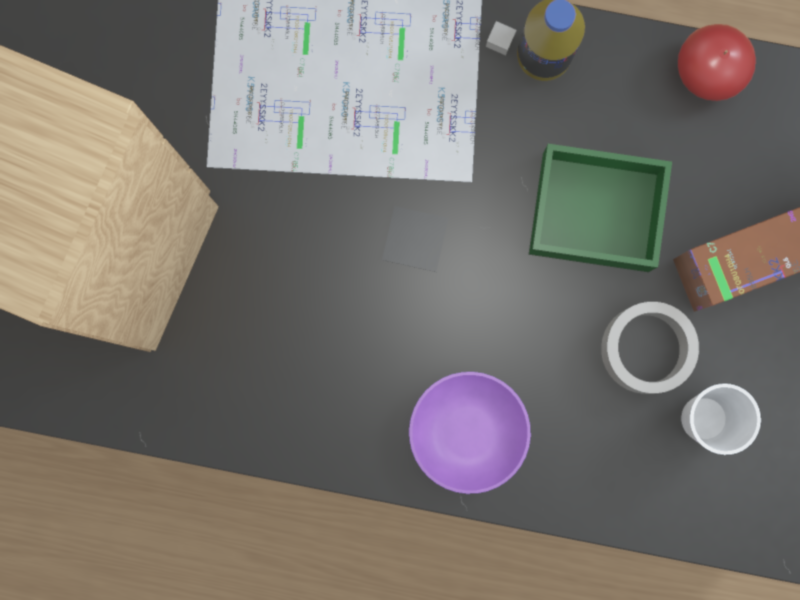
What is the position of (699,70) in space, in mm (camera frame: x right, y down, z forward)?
(323, -248, 1539)

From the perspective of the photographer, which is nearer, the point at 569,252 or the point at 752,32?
the point at 569,252

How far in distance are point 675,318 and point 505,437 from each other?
0.226m

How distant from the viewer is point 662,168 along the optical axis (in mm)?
1553

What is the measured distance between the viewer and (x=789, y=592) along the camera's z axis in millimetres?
2362

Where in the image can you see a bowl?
(469, 432)

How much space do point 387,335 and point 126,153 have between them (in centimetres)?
52.9

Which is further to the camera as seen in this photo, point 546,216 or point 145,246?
point 546,216

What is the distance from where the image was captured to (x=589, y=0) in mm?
2440

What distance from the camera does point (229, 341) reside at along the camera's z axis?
1.584 metres

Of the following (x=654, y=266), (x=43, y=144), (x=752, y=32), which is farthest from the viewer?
(x=752, y=32)

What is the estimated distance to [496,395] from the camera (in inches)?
61.58

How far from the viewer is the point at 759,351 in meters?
1.583

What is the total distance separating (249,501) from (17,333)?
0.862m

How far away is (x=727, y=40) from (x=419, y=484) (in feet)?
1.922

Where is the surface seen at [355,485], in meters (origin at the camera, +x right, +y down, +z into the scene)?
(-0.049, 0.204, 1.571)

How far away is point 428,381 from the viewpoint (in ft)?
5.184

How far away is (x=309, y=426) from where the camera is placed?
1.576 meters
